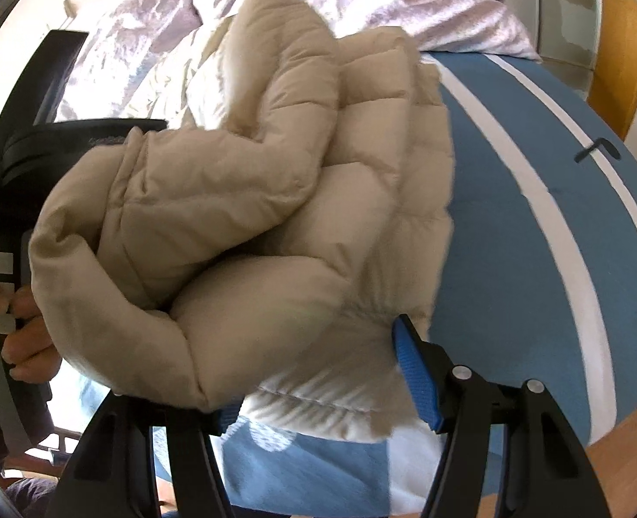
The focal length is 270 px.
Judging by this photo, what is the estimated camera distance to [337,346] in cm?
10.7

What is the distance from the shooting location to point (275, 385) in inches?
4.28

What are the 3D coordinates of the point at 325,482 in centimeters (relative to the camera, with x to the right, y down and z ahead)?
(0.2, 12.1, 10.8)

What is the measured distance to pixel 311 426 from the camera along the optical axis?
109 millimetres

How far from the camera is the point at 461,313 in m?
0.133

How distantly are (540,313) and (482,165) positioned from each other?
0.398ft

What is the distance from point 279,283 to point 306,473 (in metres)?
0.119

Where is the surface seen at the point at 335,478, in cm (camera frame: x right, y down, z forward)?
(0.8, 11.8, 10.8)

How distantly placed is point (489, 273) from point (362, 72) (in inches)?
5.14

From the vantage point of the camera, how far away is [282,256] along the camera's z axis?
0.083 meters

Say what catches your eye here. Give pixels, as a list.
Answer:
- wooden floor (631,440)

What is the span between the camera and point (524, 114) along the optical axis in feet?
0.624

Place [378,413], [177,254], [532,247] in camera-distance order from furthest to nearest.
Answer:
[532,247] → [378,413] → [177,254]

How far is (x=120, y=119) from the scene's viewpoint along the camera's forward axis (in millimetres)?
82

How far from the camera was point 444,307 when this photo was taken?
0.452 ft

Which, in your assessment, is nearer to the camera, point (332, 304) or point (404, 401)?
point (332, 304)

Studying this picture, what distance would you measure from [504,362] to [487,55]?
451 mm

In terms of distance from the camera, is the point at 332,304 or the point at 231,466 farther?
the point at 231,466
